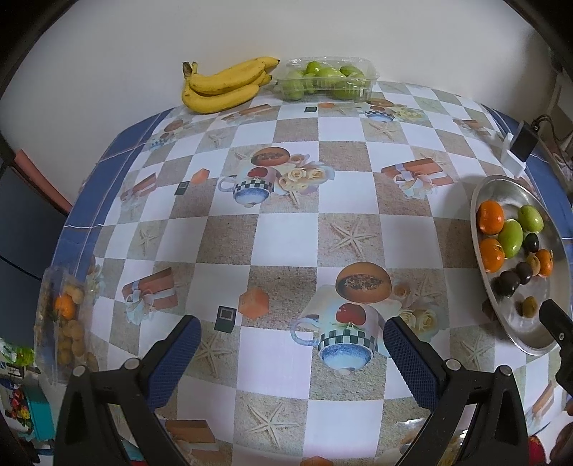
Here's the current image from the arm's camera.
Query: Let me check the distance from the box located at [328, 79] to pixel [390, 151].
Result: 0.175 m
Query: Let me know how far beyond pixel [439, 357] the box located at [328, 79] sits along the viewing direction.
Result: 0.219 m
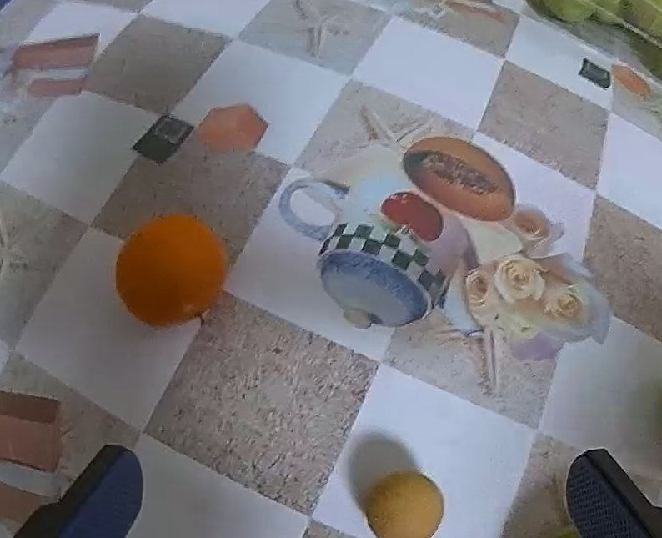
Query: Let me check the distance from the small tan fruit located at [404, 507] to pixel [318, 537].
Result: 0.034 m
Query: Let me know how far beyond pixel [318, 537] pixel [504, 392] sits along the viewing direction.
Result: 0.026 m
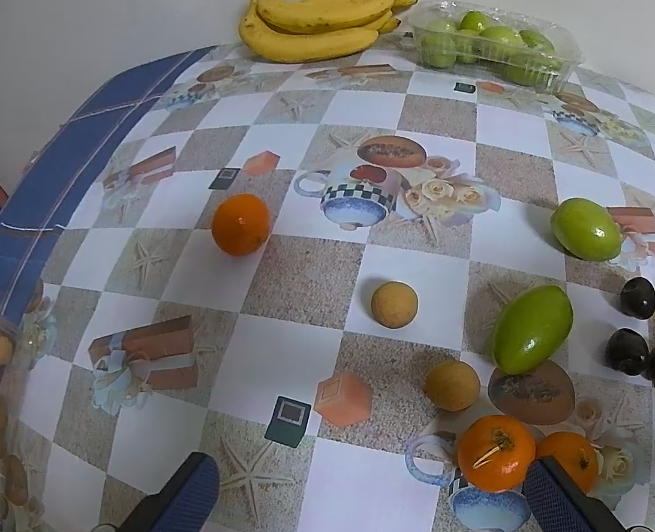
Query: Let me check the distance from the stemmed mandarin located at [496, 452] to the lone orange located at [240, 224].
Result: 0.186 m
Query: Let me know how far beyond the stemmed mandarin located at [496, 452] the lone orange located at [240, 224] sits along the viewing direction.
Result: 0.093 m
